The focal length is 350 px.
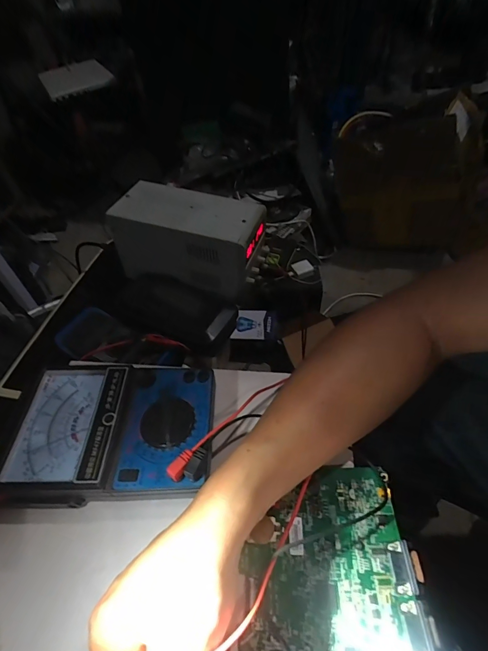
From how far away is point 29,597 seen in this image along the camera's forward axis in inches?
10.08

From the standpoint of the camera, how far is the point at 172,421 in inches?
11.84

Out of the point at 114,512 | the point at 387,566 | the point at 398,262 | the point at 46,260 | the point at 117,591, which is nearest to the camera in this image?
the point at 117,591

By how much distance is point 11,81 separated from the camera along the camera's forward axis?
4.150 feet

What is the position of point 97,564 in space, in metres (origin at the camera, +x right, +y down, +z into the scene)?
(-0.113, 0.184, 0.270)

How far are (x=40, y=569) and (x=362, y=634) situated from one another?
237 millimetres

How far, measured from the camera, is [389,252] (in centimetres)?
115.1

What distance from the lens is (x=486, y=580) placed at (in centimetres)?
60.4

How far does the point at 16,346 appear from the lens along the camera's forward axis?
0.78 meters

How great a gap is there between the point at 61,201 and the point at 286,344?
4.355 ft

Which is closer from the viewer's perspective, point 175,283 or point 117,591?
point 117,591

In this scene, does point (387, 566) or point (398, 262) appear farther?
point (398, 262)

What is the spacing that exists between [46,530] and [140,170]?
1.54m

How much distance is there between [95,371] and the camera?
335mm

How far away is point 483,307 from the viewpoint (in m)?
0.25

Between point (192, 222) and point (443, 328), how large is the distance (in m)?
0.44

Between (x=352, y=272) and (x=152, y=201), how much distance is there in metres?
0.72

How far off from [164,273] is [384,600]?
0.57m

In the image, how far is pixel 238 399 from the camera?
353 millimetres

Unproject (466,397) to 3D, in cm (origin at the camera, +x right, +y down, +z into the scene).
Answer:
(22.2, 7.1, 34.8)

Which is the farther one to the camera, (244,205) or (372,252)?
(372,252)

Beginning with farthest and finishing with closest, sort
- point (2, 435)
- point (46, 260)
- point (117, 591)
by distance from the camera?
point (46, 260) > point (2, 435) > point (117, 591)

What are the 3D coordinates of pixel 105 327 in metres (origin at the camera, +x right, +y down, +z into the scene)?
(-0.238, 0.003, 0.599)
